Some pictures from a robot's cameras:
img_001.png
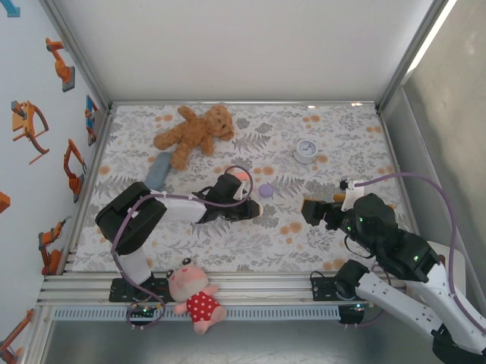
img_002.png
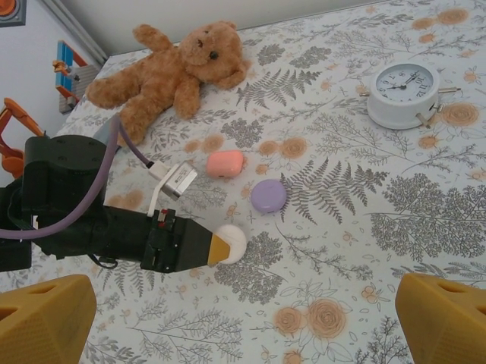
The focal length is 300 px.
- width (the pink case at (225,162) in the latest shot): 59 mm.
